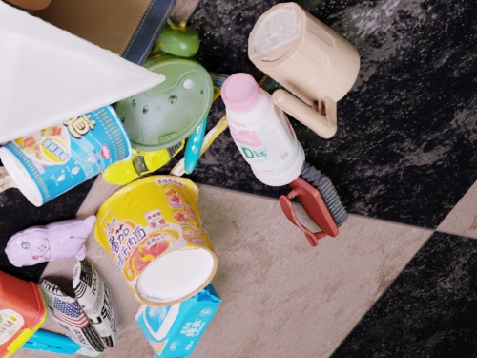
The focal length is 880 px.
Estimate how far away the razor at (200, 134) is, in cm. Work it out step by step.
Edges: (223, 74), (189, 174)
Real size across the line of sight ≈ 12.3 cm
Size in the image = sqrt((223 - 189)^2 + (174 - 74)^2) = 106 px
Depth = focal length * real size / size in the image = 880 * 12.3 / 106 = 102.1 cm
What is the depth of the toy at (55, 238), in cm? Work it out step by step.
Edges: (5, 248), (92, 232)
Real size across the line of sight ≈ 10.5 cm
Size in the image = sqrt((92 - 5)^2 + (248 - 232)^2) = 88 px
Depth = focal length * real size / size in the image = 880 * 10.5 / 88 = 105.0 cm
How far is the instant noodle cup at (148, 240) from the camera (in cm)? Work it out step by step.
Edges: (138, 179), (172, 304)
Real size across the line of sight ≈ 15.8 cm
Size in the image = sqrt((172 - 138)^2 + (304 - 179)^2) = 130 px
Depth = focal length * real size / size in the image = 880 * 15.8 / 130 = 107.0 cm
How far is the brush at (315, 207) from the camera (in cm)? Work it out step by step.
Edges: (290, 182), (336, 235)
Real size across the line of sight ≈ 9.6 cm
Size in the image = sqrt((336 - 290)^2 + (235 - 182)^2) = 70 px
Depth = focal length * real size / size in the image = 880 * 9.6 / 70 = 120.7 cm
